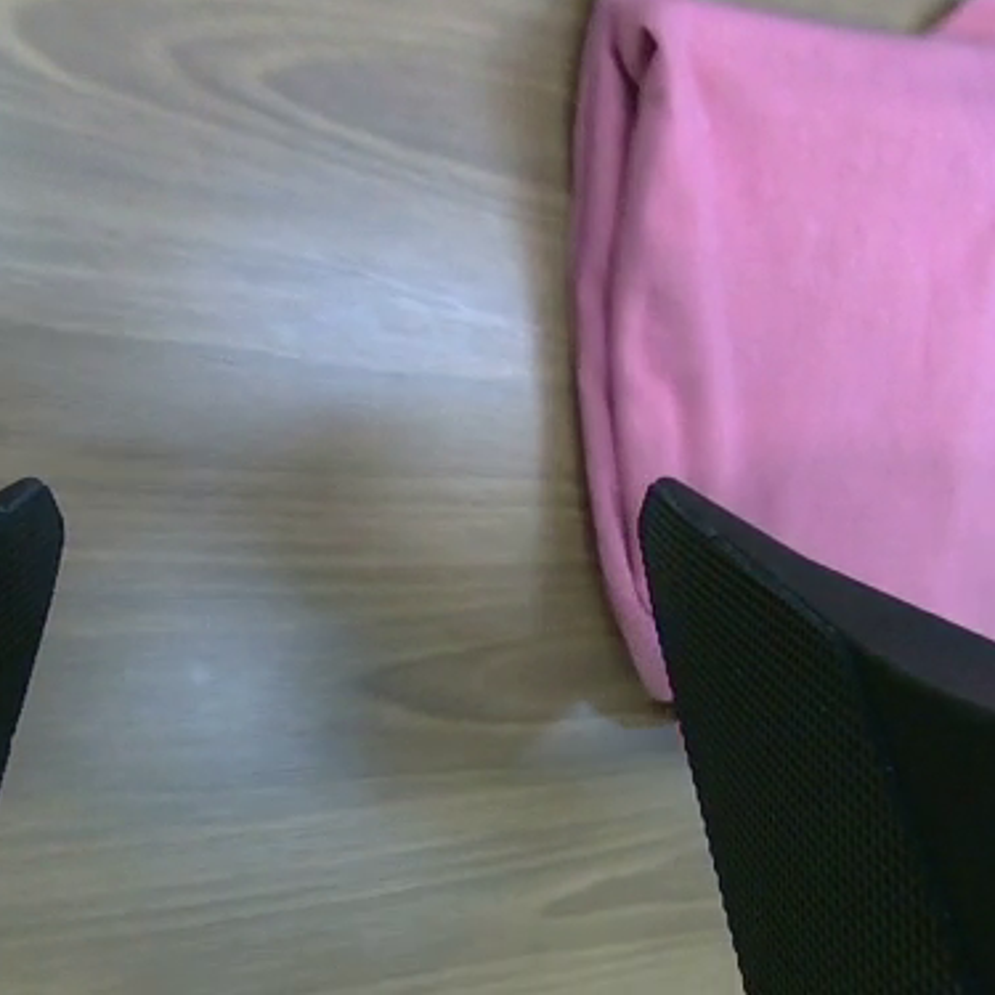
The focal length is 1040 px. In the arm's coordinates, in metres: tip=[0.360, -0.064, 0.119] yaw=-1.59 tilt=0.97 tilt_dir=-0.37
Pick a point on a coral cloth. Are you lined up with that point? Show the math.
Coral cloth: pixel (876, 258)
Going straight down, the gripper lands at: (163, 458)
Offset right in the picture ~ 0.213 m
Offset up in the picture ~ 0.055 m
Picture right, in the arm's axes = (cos(yaw), sin(yaw)) = (cos(-1.59), sin(-1.59)) = (-0.019, -1.000)
Picture up, in the arm's axes = (-sin(yaw), cos(yaw)) = (1.000, -0.019)
Move = offset right * picture right + offset up * picture up = 0.213 * (-0.019, -1.000) + 0.055 * (1.000, -0.019) = (0.051, -0.214) m
New position = tip + move = (0.360, -0.064) + (0.051, -0.214) = (0.411, -0.278) m
Distance to move = sqrt(0.051**2 + (-0.214)**2) = 0.220 m
Lined up (within 0.02 m)? 0.220 >= 0.02, so no
